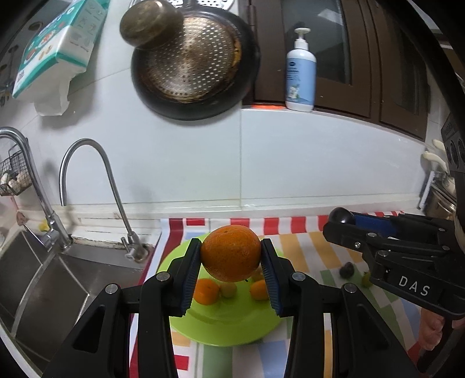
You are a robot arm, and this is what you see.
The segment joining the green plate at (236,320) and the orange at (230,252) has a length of 175 mm.
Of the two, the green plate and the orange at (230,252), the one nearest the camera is the orange.
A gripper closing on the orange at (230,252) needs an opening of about 36 mm.
